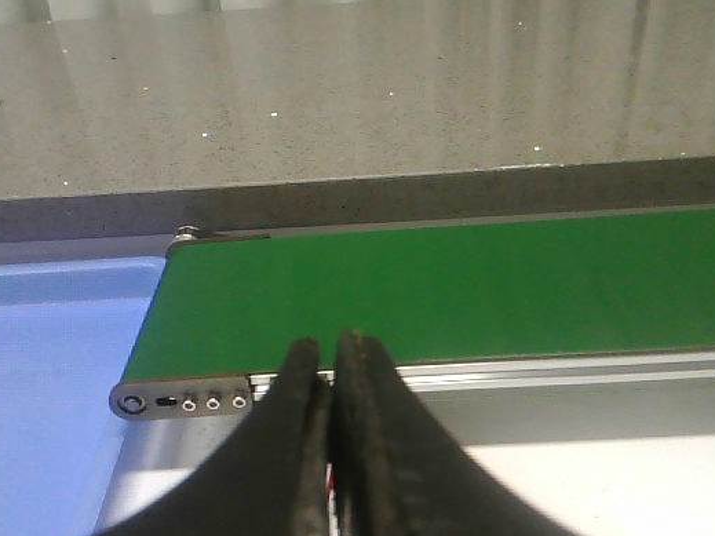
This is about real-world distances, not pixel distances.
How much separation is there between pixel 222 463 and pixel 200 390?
12.82 inches

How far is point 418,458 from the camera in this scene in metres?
0.078

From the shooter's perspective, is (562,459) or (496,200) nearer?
(562,459)

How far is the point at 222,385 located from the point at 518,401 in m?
0.198

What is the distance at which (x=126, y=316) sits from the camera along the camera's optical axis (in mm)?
558

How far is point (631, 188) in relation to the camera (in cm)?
54.9

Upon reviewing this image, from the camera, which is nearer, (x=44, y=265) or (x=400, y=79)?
(x=44, y=265)

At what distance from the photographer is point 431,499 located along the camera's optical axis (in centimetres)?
7.0

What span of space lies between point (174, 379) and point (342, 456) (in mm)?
310

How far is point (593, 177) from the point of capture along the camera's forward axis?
54.3 cm

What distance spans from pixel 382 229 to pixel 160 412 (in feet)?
0.803

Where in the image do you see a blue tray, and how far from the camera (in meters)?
(8, 389), 0.492 meters

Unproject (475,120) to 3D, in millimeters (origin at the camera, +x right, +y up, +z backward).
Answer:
(110, 137, -623)

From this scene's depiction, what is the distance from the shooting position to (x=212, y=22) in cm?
102.1

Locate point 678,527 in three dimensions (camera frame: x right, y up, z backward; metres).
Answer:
(0.172, -0.139, -0.379)

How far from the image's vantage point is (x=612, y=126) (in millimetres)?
591

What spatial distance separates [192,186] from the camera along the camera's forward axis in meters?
0.545

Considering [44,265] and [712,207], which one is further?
[44,265]
